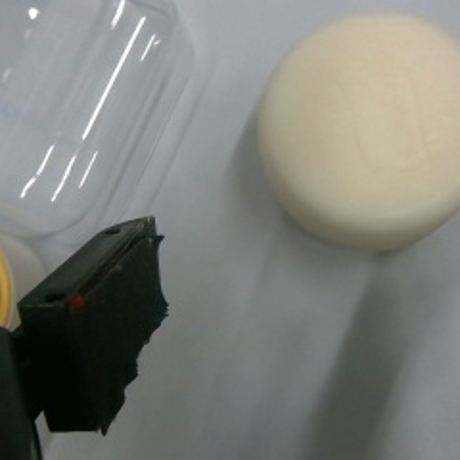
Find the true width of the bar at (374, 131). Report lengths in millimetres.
Close to 64 mm.
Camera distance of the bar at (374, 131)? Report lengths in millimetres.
106 mm from the camera.
